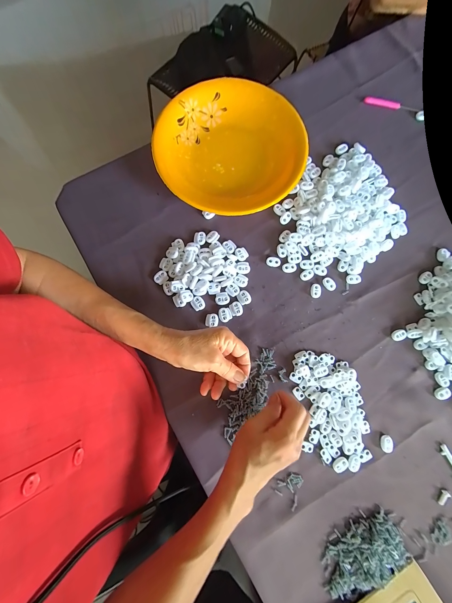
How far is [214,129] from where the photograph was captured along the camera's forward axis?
414 millimetres

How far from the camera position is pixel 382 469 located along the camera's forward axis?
0.329 m

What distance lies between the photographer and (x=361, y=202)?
38.4 centimetres

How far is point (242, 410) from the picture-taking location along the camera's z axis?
1.096 ft

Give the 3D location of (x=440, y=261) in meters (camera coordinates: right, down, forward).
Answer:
(0.356, -0.066, 0.382)

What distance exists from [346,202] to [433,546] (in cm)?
51.3

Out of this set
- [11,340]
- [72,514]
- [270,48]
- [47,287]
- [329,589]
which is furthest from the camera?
[270,48]

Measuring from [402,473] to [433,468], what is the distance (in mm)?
47

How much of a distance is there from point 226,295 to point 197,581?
0.322 meters

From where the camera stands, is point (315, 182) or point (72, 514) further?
point (315, 182)

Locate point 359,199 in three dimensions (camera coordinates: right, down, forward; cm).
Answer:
(22.3, -16.9, 38.4)

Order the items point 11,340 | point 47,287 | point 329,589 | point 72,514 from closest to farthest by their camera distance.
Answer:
1. point 11,340
2. point 72,514
3. point 47,287
4. point 329,589

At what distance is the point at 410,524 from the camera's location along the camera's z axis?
32.1 centimetres

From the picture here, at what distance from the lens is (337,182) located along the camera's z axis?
0.389 meters

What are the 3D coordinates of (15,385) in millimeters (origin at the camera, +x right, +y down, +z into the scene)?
(-148, 59, 162)

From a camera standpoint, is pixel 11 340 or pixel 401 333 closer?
pixel 11 340

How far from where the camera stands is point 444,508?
12.80 inches

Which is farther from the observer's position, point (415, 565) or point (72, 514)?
point (415, 565)

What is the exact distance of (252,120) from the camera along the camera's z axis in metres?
0.395

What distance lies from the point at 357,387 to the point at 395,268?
203 millimetres

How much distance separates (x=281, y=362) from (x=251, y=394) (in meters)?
0.064

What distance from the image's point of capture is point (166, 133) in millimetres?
385

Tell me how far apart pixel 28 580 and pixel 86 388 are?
0.127 metres
